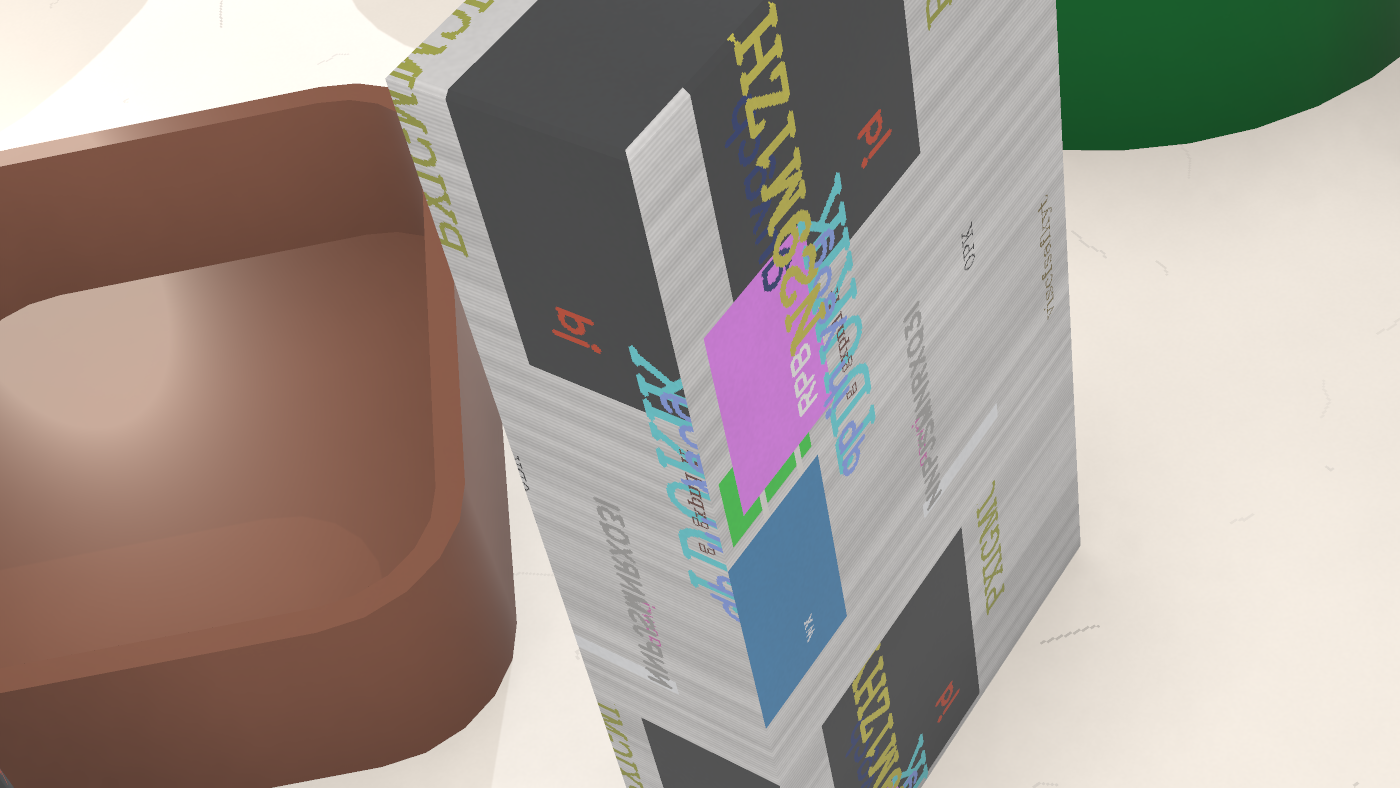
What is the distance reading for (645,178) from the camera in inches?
9.00

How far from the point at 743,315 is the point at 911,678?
10.6cm

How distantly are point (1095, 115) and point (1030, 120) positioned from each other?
0.151 metres

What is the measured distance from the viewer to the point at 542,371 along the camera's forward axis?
267 millimetres

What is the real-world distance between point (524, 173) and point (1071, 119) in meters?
0.241

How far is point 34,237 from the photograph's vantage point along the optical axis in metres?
0.465

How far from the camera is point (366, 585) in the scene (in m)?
0.410

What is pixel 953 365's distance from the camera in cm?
31.5

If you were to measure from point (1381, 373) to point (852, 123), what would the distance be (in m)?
0.185

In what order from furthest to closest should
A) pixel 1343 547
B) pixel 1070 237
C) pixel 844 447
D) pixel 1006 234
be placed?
pixel 1070 237, pixel 1343 547, pixel 1006 234, pixel 844 447

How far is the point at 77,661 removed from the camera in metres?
0.359

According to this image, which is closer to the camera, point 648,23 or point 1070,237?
point 648,23

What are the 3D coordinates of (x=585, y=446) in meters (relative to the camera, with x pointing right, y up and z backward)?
(-0.014, -0.007, -0.274)

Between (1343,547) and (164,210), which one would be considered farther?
(164,210)

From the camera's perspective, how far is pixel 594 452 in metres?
0.274

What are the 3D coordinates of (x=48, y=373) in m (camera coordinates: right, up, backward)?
(-0.138, 0.004, -0.462)

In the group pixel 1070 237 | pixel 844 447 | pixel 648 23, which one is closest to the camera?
pixel 648 23

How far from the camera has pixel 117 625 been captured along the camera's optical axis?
1.354ft

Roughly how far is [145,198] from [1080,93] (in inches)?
7.77

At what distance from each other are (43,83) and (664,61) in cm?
34.4

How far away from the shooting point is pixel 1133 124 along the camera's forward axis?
1.492ft

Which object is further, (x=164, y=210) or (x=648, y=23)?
(x=164, y=210)

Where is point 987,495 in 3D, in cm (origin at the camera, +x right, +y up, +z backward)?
(4.5, -1.6, -34.5)
